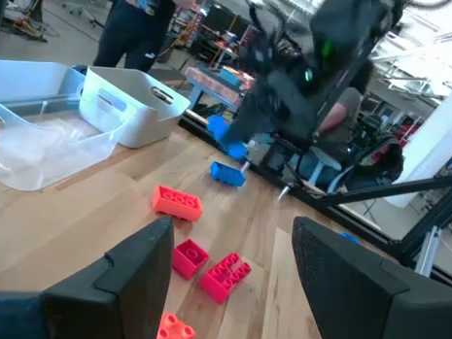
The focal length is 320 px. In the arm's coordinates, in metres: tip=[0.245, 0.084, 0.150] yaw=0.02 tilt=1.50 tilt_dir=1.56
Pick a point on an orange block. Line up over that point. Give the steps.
Orange block: at (176, 334)
Going straight down, the gripper lands: below the image
Error right in the image ≈ 0.036 m
Error up in the image ≈ 0.080 m
Image right, in the arm's axes = (cos(yaw), sin(yaw)) = (cos(0.02), sin(0.02)) = (1.000, 0.020)
Image up, in the arm's axes = (-sin(yaw), cos(yaw)) = (-0.020, 1.000)
Move = error right × image right + error up × image up = 0.036 × (1.000, 0.020) + 0.080 × (-0.020, 1.000) = (0.034, 0.081) m
New position = tip + move = (0.245, 0.084) + (0.034, 0.081) = (0.279, 0.165) m
Length of the move = √(0.034² + 0.081²) = 0.088 m
Lined up already (within 0.02 m)? 0.088 ≥ 0.02, so no
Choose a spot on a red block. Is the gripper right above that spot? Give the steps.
Red block: at (174, 203)
Going straight down, the gripper lands: below the image
Error right in the image ≈ 0.011 m
Error up in the image ≈ 0.266 m
Image right, in the arm's axes = (cos(yaw), sin(yaw)) = (cos(0.02), sin(0.02)) = (1.000, 0.020)
Image up, in the arm's axes = (-sin(yaw), cos(yaw)) = (-0.020, 1.000)
Move = error right × image right + error up × image up = 0.011 × (1.000, 0.020) + 0.266 × (-0.020, 1.000) = (0.006, 0.266) m
New position = tip + move = (0.245, 0.084) + (0.006, 0.266) = (0.251, 0.350) m
Length of the move = √(0.006² + 0.266²) = 0.266 m
Lined up (within 0.02 m)? 0.266 ≥ 0.02, so no
